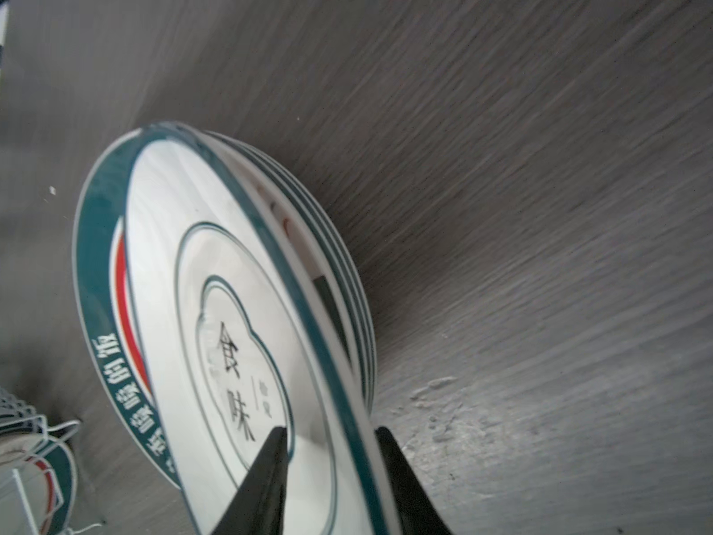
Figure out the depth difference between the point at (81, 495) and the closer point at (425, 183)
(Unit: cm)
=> 25.1
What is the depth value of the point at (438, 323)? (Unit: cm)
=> 14.2
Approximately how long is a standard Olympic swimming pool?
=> 50 metres.
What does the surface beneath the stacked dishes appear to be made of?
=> It appears to be made of wood or a wood-effect laminate.
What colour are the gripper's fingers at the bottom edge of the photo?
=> Black.
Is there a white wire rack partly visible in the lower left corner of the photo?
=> Yes, there is.
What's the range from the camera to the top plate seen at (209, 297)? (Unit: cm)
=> 15.4
